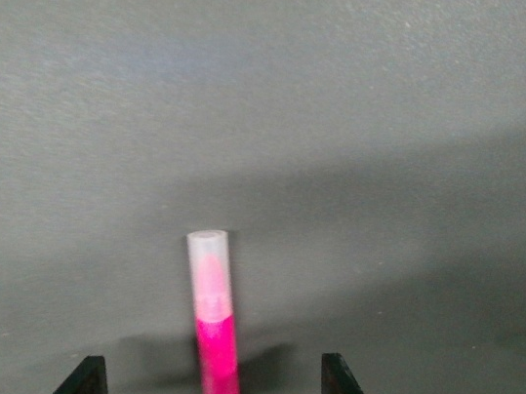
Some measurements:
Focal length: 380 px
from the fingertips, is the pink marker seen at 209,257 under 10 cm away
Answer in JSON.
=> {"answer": true}
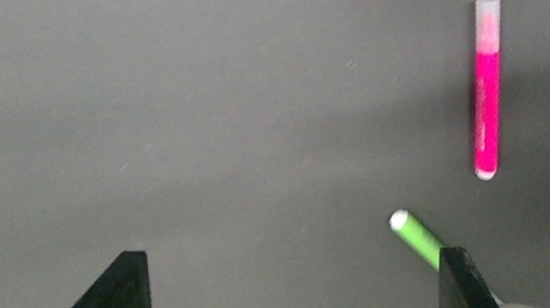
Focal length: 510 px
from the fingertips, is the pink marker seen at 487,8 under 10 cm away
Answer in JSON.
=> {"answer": false}
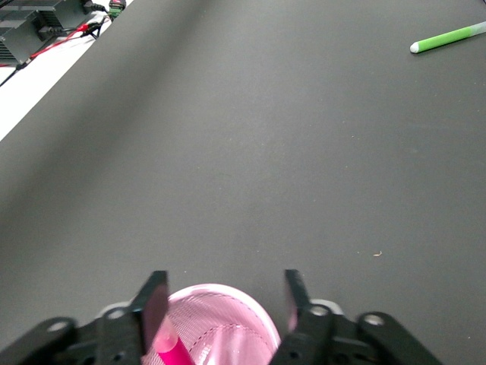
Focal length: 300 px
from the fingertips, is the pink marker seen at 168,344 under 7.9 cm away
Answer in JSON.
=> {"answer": true}
